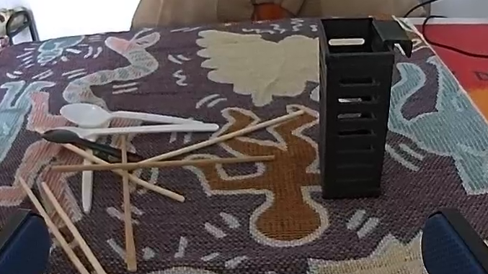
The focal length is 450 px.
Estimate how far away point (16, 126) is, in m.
0.481
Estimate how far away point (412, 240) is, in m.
0.281
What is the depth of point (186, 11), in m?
0.882
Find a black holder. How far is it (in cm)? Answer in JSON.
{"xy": [358, 57], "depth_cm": 27.9}
